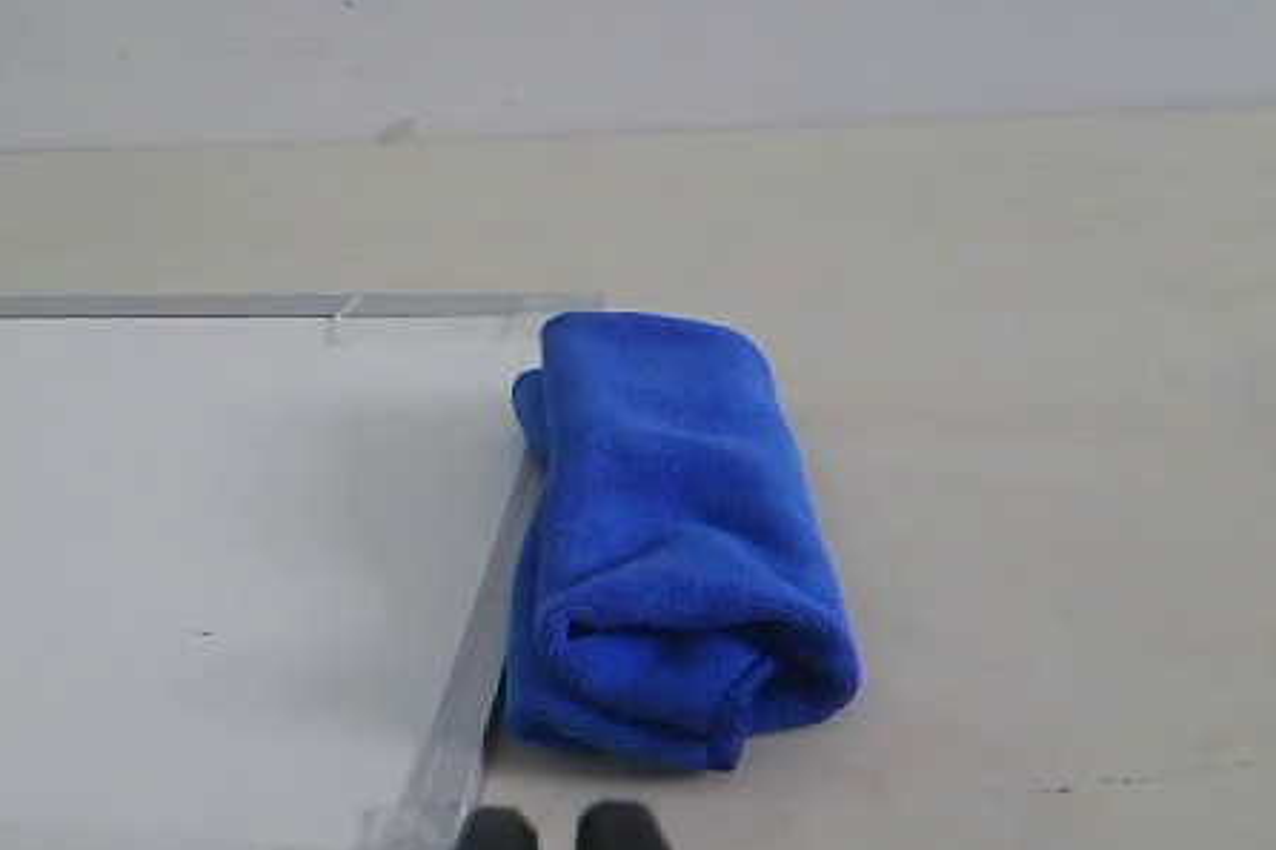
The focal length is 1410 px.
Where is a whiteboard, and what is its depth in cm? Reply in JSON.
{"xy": [50, 613], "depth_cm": 42.4}
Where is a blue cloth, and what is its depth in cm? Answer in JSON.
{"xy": [679, 622], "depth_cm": 34.4}
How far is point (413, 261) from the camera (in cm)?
58.7
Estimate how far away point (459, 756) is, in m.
0.36
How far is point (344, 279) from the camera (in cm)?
58.2
